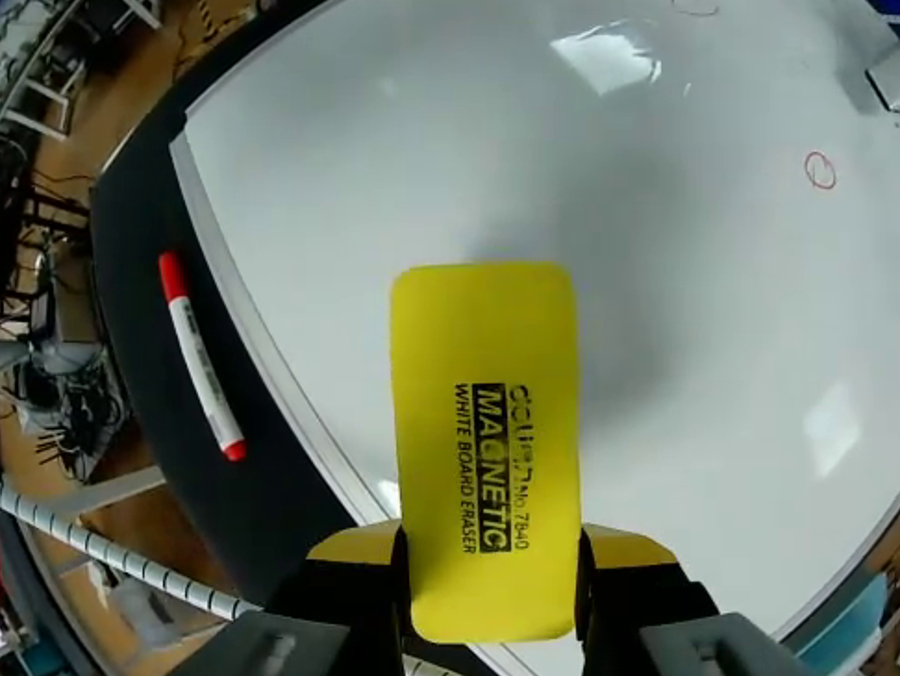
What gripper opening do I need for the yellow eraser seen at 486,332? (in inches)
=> I'd estimate 1.7 in.
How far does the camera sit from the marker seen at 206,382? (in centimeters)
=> About 18.1 cm.
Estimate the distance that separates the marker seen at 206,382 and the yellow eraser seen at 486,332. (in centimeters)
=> Best guess: 18.8 cm.
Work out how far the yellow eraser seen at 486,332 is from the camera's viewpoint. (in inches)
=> It's about 3.6 in away.
